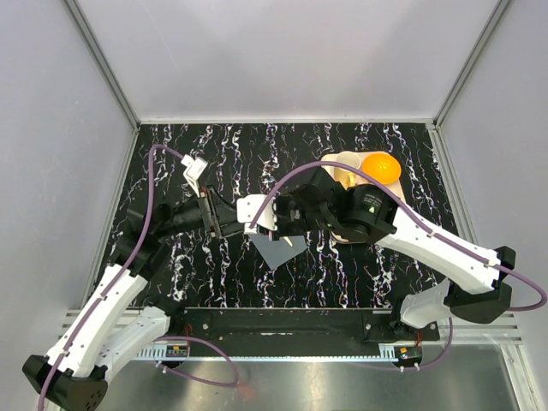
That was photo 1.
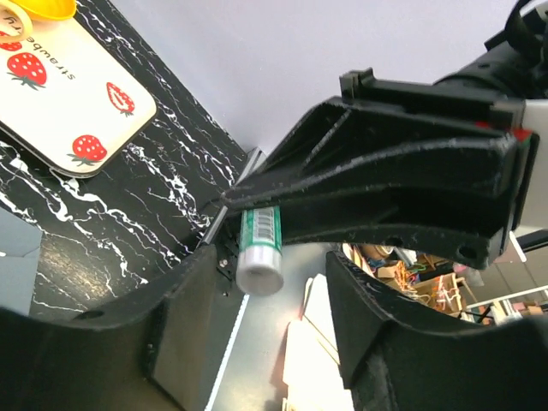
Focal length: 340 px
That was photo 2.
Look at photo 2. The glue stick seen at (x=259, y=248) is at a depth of 0.138 m.
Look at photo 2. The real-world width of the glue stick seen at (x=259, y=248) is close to 0.018 m.
